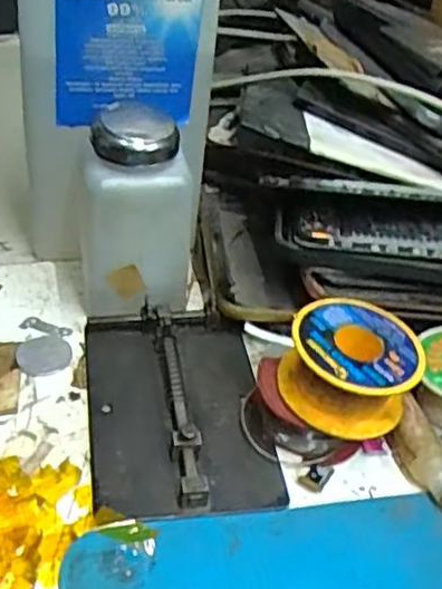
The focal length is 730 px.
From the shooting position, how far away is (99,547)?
27.5 centimetres

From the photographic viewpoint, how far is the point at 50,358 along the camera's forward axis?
354mm

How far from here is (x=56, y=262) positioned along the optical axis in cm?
41.6

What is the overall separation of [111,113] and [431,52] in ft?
0.56

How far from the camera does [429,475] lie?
12.13 inches

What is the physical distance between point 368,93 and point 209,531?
0.24 m

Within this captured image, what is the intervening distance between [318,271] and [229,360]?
0.06 m

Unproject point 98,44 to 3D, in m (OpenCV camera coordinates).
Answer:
(-0.058, -0.118, 0.341)

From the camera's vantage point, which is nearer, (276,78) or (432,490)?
(432,490)

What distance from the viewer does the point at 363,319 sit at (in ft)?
1.03

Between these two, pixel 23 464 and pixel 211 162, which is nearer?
pixel 23 464

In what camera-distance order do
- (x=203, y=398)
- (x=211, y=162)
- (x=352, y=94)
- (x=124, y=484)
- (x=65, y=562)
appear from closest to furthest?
(x=65, y=562)
(x=124, y=484)
(x=203, y=398)
(x=352, y=94)
(x=211, y=162)

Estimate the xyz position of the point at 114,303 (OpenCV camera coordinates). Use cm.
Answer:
(-5.5, 0.5, 37.3)

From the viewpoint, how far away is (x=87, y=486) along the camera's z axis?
0.980 feet

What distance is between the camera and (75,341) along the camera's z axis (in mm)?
366

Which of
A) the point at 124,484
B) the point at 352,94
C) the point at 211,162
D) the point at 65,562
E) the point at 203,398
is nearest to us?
the point at 65,562

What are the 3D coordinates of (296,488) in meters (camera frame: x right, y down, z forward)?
(0.031, 0.081, 0.309)

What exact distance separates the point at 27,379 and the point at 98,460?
0.06m

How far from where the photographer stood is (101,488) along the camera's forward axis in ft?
0.97

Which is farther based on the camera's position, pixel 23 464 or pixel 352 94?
pixel 352 94

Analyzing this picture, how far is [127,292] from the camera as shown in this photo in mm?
369

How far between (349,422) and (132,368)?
4.32 inches

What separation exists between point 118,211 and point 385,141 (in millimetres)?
156
